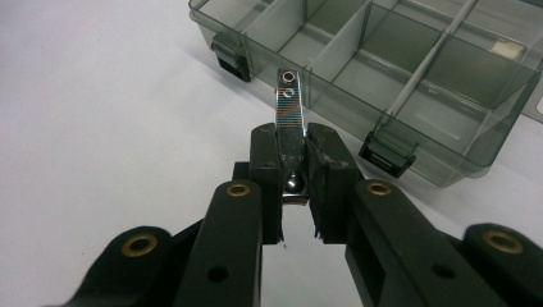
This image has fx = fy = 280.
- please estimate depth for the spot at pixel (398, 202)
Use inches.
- 2.6 in
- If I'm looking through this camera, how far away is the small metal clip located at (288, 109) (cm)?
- 12.4 cm
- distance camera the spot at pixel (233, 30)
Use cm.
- 16.7 cm
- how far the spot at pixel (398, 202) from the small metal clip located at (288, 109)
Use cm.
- 7.0 cm
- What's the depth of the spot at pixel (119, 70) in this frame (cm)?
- 22.2 cm
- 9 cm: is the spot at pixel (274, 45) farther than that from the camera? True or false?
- true
